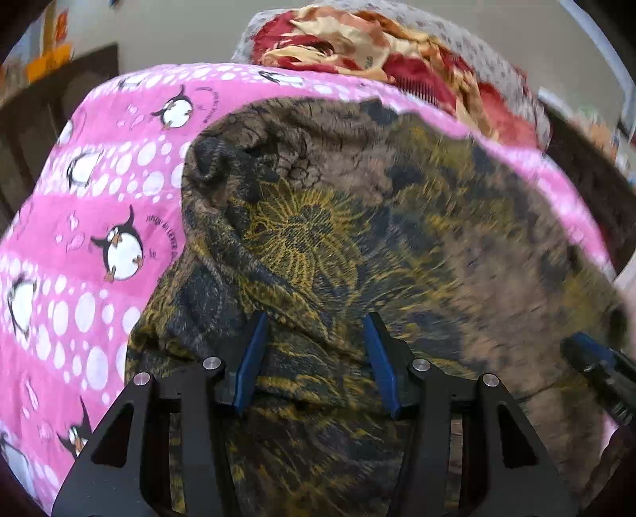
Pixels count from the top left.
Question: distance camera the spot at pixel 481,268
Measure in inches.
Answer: 6

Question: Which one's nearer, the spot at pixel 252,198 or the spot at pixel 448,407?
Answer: spot at pixel 448,407

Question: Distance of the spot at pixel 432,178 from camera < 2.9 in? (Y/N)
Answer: N.

